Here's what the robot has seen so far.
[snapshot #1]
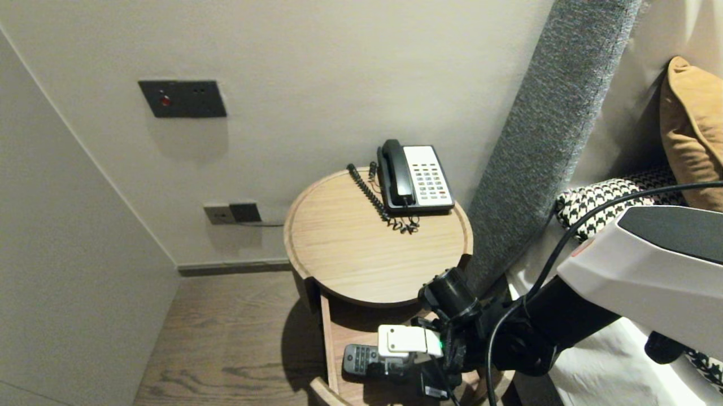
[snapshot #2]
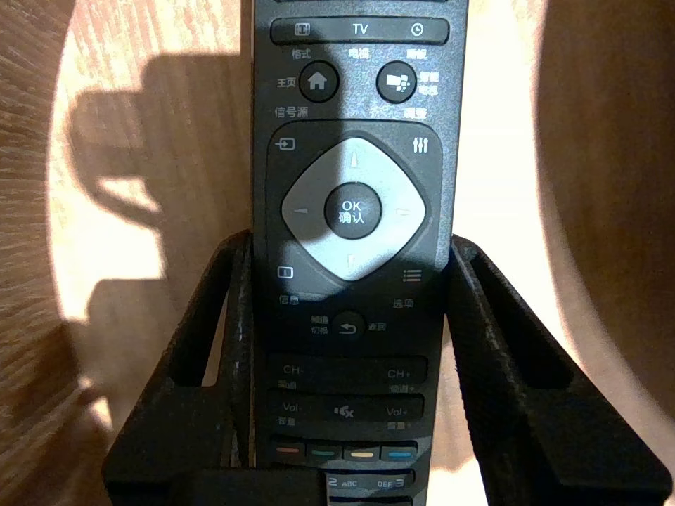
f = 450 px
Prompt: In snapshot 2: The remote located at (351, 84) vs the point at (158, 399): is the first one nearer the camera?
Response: no

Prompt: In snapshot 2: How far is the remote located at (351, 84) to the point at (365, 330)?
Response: around 47 mm

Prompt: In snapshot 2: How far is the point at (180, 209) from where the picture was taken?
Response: around 137 mm

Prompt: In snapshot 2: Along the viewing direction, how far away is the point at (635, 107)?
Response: around 145 mm

